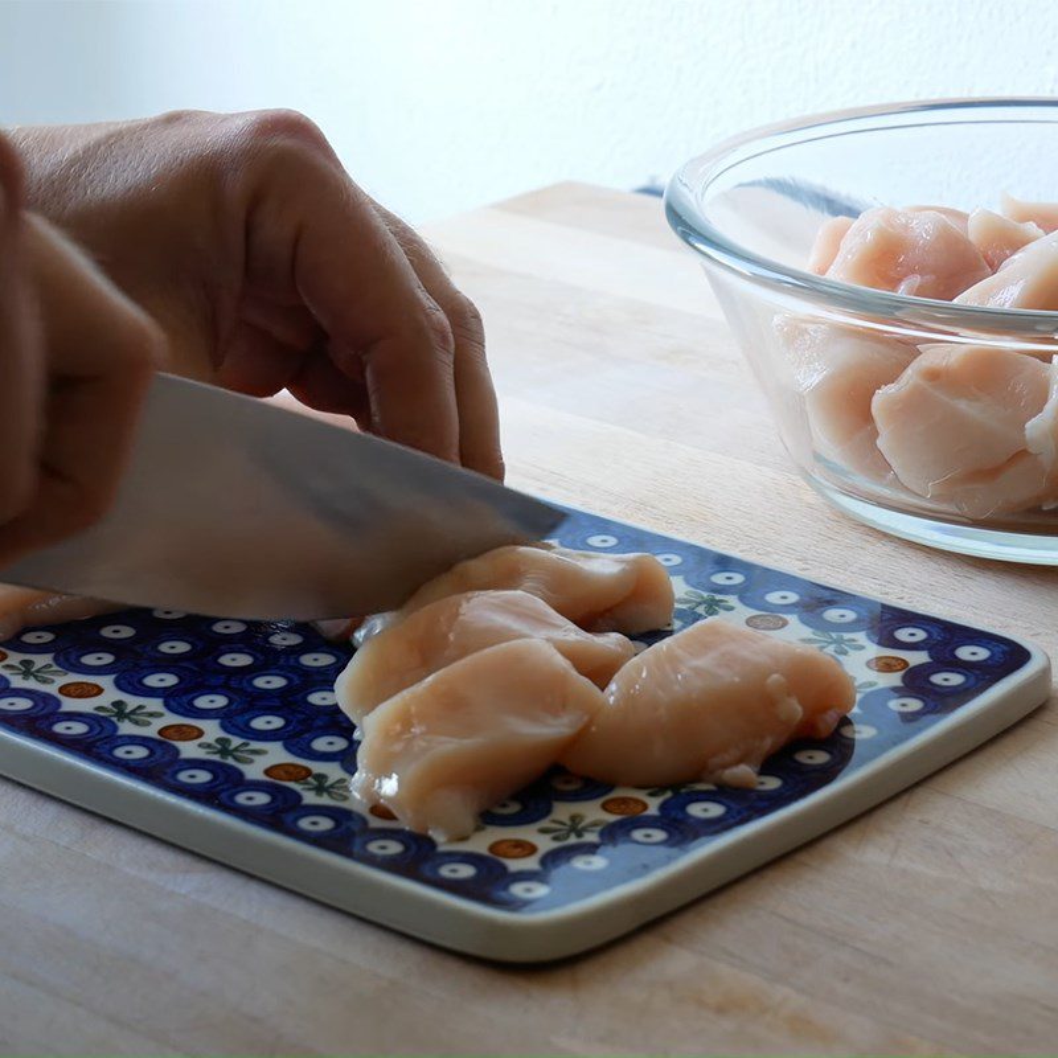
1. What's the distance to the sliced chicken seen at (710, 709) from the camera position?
about 50.0 cm
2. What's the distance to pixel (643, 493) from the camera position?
about 64.8 cm
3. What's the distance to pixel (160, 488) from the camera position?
about 51.5 cm
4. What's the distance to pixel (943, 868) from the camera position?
about 47.9 cm
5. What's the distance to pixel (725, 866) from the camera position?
about 47.0 cm
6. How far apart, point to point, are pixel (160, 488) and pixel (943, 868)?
about 17.9 cm
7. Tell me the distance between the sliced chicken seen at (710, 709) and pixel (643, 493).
about 15.5 cm
